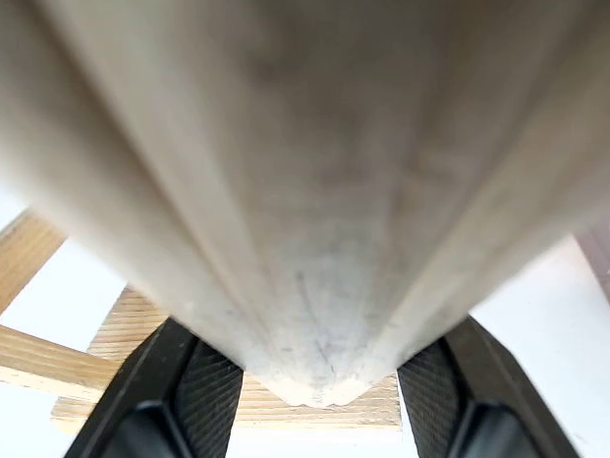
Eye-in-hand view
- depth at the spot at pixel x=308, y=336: 2.4 inches.
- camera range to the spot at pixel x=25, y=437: 8.1 inches.
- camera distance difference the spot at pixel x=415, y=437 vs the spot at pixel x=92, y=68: 1.3 inches.
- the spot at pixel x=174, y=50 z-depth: 1.4 inches.
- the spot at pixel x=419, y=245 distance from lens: 1.9 inches.
